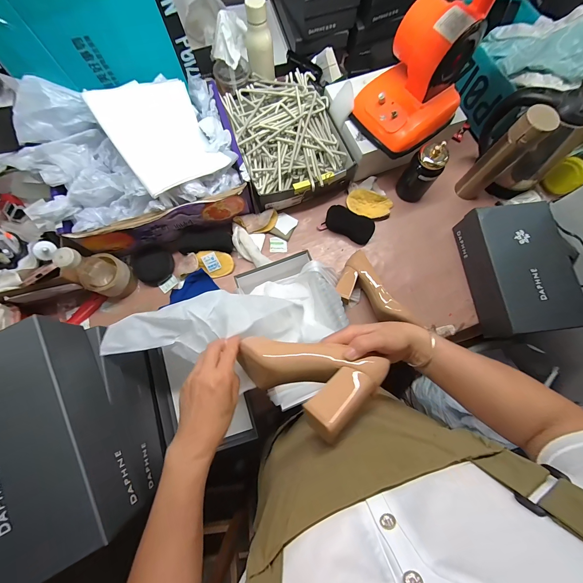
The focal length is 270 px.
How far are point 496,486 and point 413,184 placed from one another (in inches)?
26.45

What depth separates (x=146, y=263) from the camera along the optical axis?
67.8 centimetres

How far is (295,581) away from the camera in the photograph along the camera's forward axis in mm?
196

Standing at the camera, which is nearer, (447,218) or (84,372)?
(84,372)

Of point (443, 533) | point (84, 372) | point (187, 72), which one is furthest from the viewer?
point (187, 72)

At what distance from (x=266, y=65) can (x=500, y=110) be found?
0.588 m

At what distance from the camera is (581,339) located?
662 mm

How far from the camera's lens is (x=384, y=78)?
614 mm

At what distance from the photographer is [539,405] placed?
1.048 ft

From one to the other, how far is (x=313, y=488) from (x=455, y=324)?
568 millimetres

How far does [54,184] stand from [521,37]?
3.727 ft

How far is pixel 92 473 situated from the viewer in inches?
13.19

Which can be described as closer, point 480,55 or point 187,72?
point 187,72

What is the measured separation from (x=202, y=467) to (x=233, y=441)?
30.2cm

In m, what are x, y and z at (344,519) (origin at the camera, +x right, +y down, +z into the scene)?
(0.044, 0.187, 0.224)

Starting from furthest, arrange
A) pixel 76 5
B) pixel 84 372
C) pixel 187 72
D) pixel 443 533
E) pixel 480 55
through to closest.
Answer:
pixel 480 55
pixel 187 72
pixel 76 5
pixel 84 372
pixel 443 533

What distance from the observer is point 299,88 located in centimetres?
68.5

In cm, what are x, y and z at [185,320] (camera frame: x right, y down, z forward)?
(-17.4, 4.8, 44.8)

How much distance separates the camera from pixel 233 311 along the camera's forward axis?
0.410 metres

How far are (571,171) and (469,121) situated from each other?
28.8cm

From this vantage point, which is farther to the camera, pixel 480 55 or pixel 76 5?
pixel 480 55

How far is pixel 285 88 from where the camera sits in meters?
0.713

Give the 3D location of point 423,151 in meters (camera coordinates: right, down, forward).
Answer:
(0.299, -0.317, 0.618)
